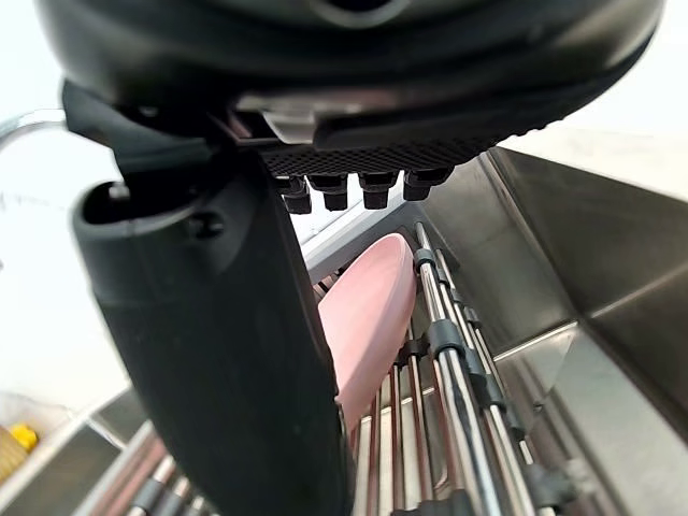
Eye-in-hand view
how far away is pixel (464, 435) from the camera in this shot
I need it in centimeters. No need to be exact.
10 cm
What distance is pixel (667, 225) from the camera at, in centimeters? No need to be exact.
15 cm
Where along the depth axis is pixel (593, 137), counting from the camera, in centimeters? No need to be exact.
17 cm
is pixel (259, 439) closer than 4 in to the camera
yes
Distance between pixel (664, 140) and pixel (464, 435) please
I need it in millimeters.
145 mm
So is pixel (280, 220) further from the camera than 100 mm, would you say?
no
